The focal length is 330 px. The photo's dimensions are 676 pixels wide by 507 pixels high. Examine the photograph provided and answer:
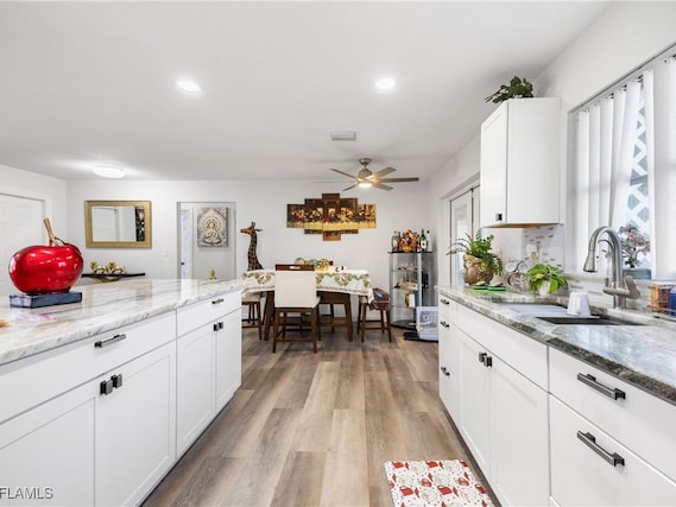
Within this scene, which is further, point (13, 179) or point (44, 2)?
point (13, 179)

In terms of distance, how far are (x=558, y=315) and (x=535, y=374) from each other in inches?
23.9

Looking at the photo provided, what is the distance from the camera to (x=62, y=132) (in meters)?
3.37

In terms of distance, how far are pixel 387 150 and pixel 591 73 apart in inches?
89.1

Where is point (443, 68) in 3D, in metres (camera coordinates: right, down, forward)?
(0.68, -1.19, 2.11)

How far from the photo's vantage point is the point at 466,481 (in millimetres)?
1607

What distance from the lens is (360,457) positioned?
1817 millimetres

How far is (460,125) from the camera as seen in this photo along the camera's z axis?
3.06 m

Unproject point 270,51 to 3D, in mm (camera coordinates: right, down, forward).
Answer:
(-397, -1191, 1971)

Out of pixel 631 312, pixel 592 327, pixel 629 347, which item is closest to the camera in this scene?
pixel 629 347

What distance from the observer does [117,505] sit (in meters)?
1.25

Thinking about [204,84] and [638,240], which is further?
[204,84]

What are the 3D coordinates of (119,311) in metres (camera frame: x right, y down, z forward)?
(-0.88, 0.23, 1.37)

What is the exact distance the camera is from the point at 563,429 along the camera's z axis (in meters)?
0.94

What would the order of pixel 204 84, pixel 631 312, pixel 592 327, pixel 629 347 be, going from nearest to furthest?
1. pixel 629 347
2. pixel 592 327
3. pixel 631 312
4. pixel 204 84

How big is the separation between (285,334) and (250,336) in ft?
1.57

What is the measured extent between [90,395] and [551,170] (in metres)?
2.42

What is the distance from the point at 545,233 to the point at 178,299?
2252 mm

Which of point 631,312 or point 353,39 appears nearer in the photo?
point 631,312

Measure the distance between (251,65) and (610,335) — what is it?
7.56ft

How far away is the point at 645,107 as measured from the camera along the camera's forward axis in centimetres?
144

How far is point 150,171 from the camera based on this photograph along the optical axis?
4.98 metres

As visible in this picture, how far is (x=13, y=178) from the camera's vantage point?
15.6 ft
